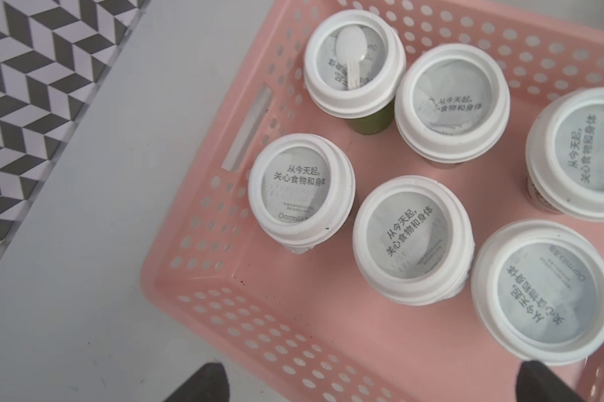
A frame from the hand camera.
Input: How far must I translate sideways so my jaws align with the white-lidded yogurt cup near (543, 286)?
a. right 105 millimetres
b. left 105 millimetres
Output: a.
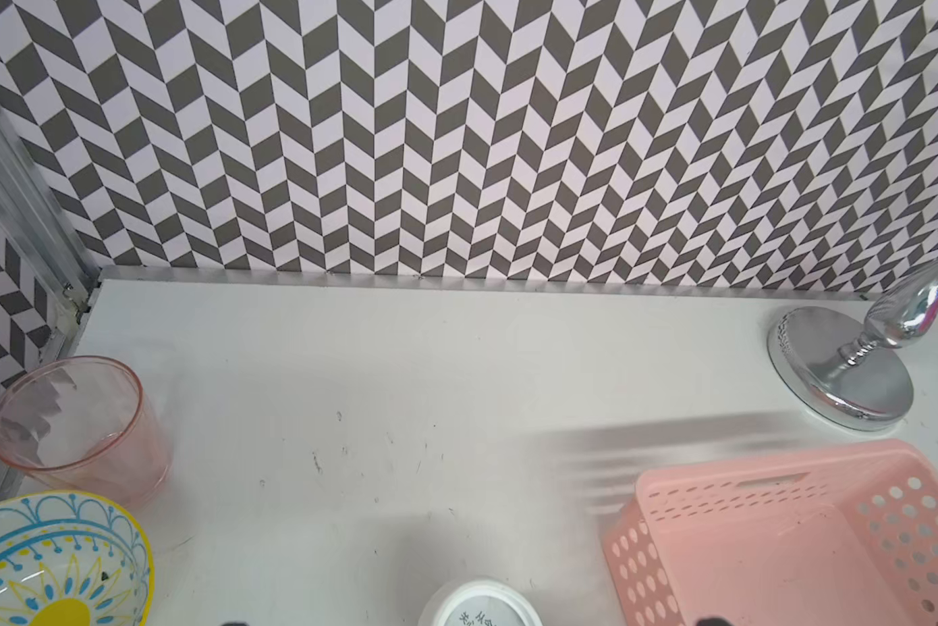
Input: How far must I translate sideways so my jaws align with the basket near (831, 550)?
a. right 330 millimetres
b. left 330 millimetres
Output: a.
